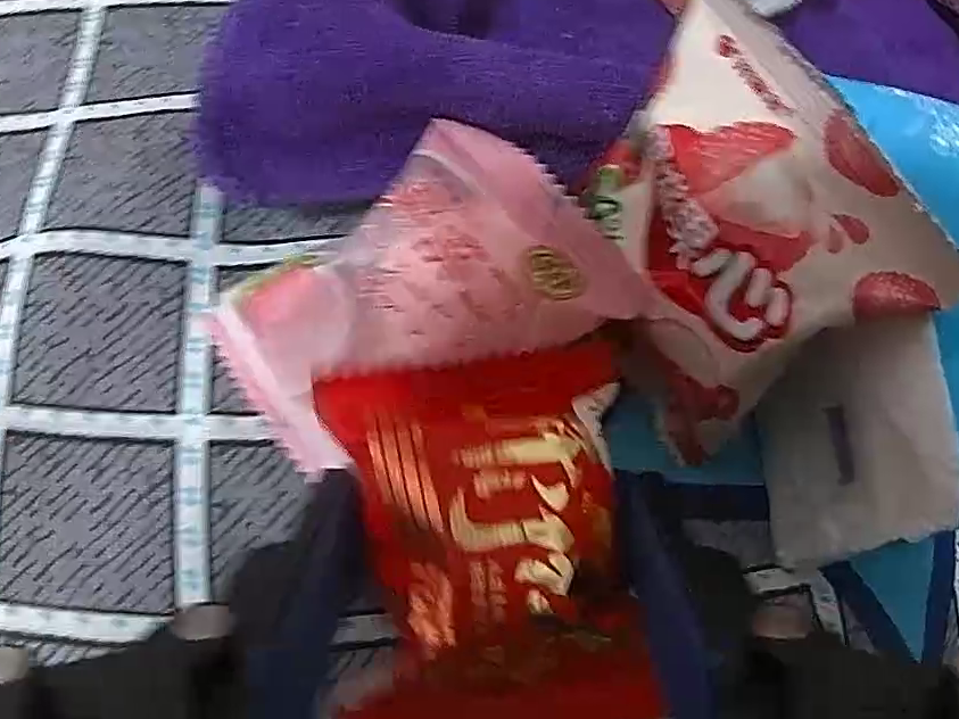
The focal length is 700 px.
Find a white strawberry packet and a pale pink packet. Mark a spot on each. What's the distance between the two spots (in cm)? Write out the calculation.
White strawberry packet: pixel (770, 226), depth ≈ 10.4 cm
Pale pink packet: pixel (473, 257), depth ≈ 11.5 cm
Offset in the image plane ≈ 4.7 cm
Depth offset = 11.5 - 10.4 = 1.1 cm
Straight-line distance = √(offset in the image plane² + depth offset²) = √(4.7² + 1.1²) = 4.8 cm
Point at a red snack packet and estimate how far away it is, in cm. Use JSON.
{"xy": [479, 463], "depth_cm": 10.5}
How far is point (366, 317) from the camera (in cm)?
11.5
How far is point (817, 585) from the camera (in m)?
0.128
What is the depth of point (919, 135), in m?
0.111
